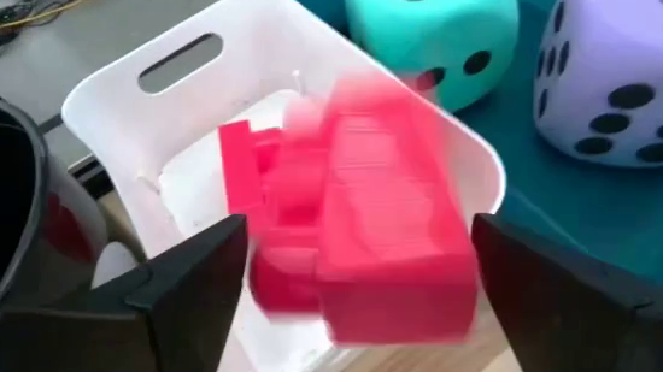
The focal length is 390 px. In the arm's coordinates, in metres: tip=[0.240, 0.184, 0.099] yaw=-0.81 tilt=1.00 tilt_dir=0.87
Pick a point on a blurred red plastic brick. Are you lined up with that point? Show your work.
Blurred red plastic brick: pixel (358, 228)
Spot straight below the gripper: (366, 233)
Error right in the image ≈ -0.001 m
Error up in the image ≈ -0.004 m
Image right, in the arm's axes = (cos(yaw), sin(yaw)) = (cos(-0.81), sin(-0.81)) = (0.689, -0.724)
Image up, in the arm's axes = (-sin(yaw), cos(yaw)) = (0.724, 0.689)
Move = error right · image right + error up · image up = -0.001 · (0.689, -0.724) + (-0.004) · (0.724, 0.689) = (-0.004, -0.002) m
Target = tip + move = (0.240, 0.184) + (-0.004, -0.002) = (0.236, 0.182) m
Distance to move = √((-0.004)² + (-0.002)²) = 0.004 m
Lined up (within 0.02 m)? 0.004 < 0.02, so yes
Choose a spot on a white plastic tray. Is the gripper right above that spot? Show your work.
White plastic tray: pixel (185, 78)
Spot straight below the gripper: (366, 233)
Error right in the image ≈ -0.110 m
Error up in the image ≈ 0.139 m
Image right, in the arm's axes = (cos(yaw), sin(yaw)) = (cos(-0.81), sin(-0.81)) = (0.689, -0.724)
Image up, in the arm's axes = (-sin(yaw), cos(yaw)) = (0.724, 0.689)
Move = error right · image right + error up · image up = -0.110 · (0.689, -0.724) + 0.139 · (0.724, 0.689) = (0.025, 0.175) m
Target = tip + move = (0.240, 0.184) + (0.025, 0.175) = (0.265, 0.359) m
Distance to move = √(0.025² + 0.175²) = 0.177 m
Lined up (within 0.02 m)? 0.177 ≥ 0.02, so no
